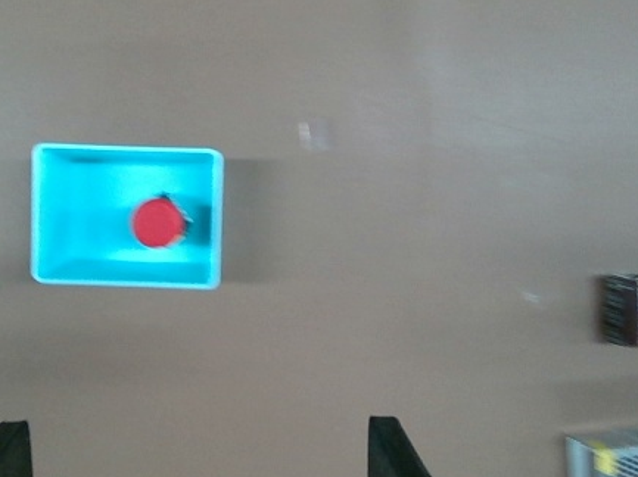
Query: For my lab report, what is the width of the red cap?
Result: 0.038 meters
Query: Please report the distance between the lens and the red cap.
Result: 0.435 meters
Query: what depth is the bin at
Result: 0.480 meters
